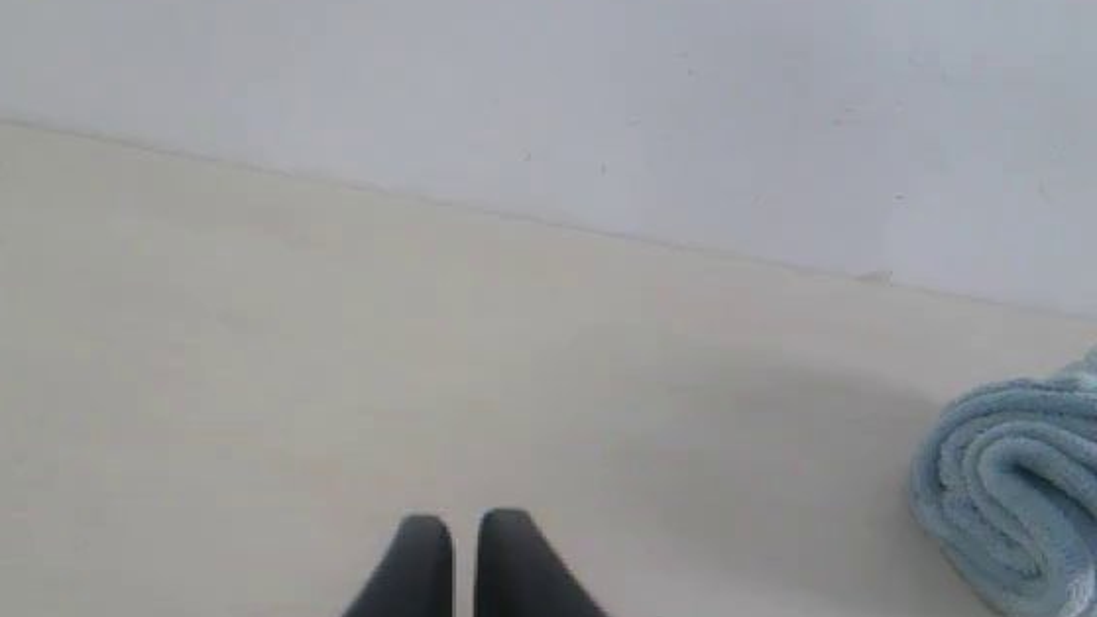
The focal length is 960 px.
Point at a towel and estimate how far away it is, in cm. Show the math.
Position in the image: (1017, 500)
Endpoints: (1002, 382), (1002, 616)
Apparent span = 616 − 382 = 234 px
Actual span ≈ 9.6 cm
Depth = focal length × actual span ÷ apparent span = 960 × 9.6 ÷ 234 = 39.4 cm
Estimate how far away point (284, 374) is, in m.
0.454
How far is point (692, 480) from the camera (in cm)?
44.0
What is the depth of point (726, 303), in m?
0.604
